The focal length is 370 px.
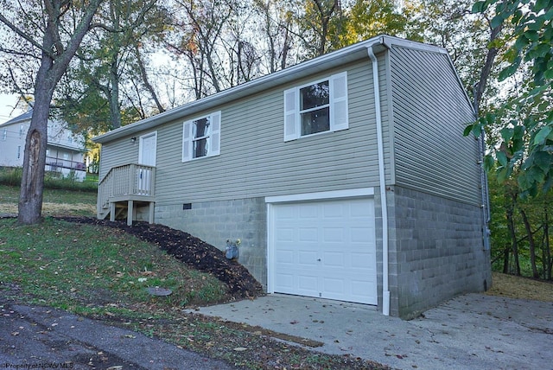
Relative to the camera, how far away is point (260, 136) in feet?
28.4

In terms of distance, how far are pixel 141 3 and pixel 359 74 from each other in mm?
11171

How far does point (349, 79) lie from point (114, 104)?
14.1 meters

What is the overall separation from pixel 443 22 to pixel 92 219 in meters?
15.3

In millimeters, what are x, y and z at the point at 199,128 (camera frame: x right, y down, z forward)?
(-2161, -1581, 10305)

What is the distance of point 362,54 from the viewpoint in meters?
6.92

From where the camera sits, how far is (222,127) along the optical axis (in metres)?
9.65

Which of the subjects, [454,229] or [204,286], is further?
[454,229]

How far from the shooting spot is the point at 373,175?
669 centimetres

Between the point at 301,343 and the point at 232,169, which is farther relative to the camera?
the point at 232,169

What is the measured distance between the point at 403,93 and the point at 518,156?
4.22 meters

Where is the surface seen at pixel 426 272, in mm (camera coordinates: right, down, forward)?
(2937, 1718, 7227)

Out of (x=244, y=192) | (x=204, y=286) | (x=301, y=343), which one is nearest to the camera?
(x=301, y=343)

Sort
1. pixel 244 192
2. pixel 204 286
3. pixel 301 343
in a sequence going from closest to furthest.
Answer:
pixel 301 343, pixel 204 286, pixel 244 192

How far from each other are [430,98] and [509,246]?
12.5 metres

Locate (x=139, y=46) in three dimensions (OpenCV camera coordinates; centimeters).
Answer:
(-671, -680, 1808)

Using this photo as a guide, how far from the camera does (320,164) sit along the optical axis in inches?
294

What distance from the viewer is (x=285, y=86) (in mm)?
8297

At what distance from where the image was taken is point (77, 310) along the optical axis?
5035 millimetres

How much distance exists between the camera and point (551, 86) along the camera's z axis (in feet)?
10.2

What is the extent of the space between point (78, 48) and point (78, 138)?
68.0 feet

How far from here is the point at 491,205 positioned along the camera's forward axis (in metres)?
16.1

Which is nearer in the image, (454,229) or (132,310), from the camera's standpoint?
(132,310)
